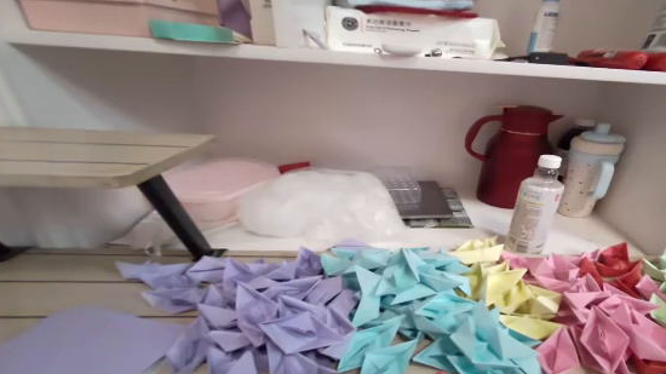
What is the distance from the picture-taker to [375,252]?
17.96 inches

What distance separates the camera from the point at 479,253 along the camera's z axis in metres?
0.47

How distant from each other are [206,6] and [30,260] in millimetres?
501

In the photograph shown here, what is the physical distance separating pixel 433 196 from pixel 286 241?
32.2 cm

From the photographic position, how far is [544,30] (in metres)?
0.57

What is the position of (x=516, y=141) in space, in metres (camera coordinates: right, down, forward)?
(0.352, -0.119, 0.691)

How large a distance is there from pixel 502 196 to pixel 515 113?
220mm

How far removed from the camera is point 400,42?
592mm

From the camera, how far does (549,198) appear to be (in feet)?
1.59

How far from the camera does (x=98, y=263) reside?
618 millimetres

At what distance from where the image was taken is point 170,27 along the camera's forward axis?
0.46 meters

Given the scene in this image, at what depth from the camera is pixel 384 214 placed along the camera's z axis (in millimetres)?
620

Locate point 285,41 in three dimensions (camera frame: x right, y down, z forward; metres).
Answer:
(-0.048, -0.213, 0.458)

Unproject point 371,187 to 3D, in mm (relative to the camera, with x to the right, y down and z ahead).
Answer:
(69, 1, 684)

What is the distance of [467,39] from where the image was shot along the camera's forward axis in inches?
22.56

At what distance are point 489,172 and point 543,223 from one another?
0.26m
